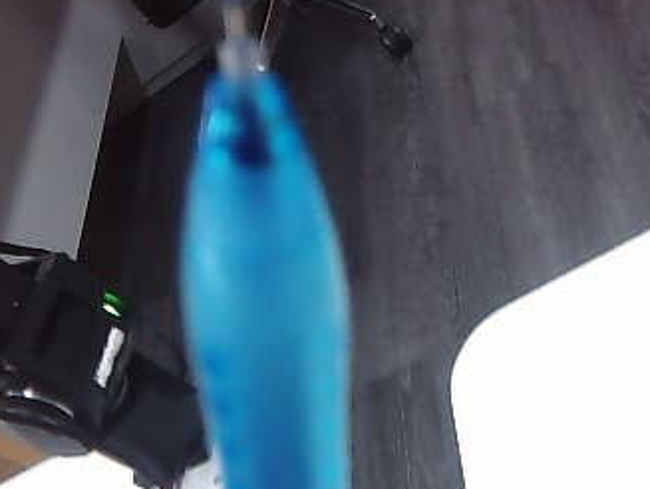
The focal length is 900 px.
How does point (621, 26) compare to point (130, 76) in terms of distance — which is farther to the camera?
point (130, 76)

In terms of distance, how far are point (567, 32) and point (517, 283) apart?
0.564 m

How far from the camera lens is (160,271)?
2.158 m

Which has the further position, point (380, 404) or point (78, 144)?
point (78, 144)

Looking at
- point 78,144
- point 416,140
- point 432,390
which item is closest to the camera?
point 432,390

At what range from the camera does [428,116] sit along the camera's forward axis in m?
1.867

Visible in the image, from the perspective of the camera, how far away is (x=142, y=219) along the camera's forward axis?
7.701 feet

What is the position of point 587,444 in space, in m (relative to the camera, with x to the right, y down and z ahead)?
(0.140, 0.107, 0.467)

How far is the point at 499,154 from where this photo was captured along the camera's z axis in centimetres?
166.4

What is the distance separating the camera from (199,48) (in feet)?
8.534

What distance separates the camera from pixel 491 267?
1517 mm

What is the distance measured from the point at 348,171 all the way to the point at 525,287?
2.000 ft

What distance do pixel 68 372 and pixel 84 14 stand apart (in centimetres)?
215.1

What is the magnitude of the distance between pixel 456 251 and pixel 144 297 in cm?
85.3

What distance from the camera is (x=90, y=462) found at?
64.6 cm

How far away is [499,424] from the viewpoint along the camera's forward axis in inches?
20.02

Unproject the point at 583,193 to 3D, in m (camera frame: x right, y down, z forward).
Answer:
(0.427, -0.085, 1.476)
